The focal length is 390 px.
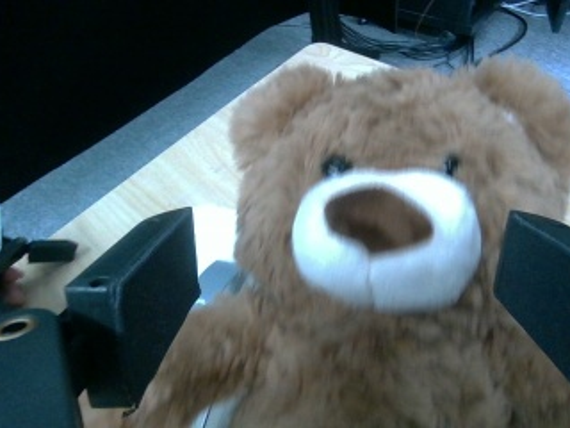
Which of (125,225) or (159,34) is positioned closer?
(125,225)

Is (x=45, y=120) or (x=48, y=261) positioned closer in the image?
(x=48, y=261)

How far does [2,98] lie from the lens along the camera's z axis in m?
1.070

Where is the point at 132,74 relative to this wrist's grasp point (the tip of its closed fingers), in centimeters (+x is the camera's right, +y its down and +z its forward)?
(-49.4, -44.9, 113.7)

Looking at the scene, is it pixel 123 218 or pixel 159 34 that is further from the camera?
pixel 159 34

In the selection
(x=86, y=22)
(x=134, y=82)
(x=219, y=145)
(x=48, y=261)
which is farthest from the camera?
(x=134, y=82)

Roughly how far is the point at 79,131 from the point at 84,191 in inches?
9.17

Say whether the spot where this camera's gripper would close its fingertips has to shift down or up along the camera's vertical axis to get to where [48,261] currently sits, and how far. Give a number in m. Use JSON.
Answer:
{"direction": "down", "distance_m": 0.040}

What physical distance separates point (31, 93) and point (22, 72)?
5.9 centimetres

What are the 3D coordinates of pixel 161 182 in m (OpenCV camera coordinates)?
(-0.144, -0.036, 0.463)

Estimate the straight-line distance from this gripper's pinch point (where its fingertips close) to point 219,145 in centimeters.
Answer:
39.6

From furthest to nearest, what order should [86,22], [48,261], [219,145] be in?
[86,22], [219,145], [48,261]

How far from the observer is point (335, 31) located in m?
1.458

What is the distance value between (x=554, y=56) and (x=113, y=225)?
1650 millimetres

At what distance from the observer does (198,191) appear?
0.443 metres

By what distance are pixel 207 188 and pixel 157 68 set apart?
1011 millimetres

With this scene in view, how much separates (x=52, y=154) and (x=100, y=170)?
0.693ft

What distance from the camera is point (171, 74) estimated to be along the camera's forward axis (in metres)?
1.331

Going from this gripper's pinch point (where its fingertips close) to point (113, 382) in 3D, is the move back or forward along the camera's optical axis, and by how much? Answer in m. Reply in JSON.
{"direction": "back", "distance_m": 0.041}

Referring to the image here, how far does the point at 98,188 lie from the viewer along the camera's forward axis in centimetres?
137.1

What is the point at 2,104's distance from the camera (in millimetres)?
1076

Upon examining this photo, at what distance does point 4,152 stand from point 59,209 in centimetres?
26.0

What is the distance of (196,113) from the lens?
5.056ft

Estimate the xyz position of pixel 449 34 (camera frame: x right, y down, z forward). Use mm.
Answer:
(646, -701, 1472)

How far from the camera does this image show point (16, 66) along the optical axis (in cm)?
105.1

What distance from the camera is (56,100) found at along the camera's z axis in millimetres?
1153

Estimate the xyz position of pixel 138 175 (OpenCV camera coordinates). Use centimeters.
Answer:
(-17.7, -4.6, 47.9)
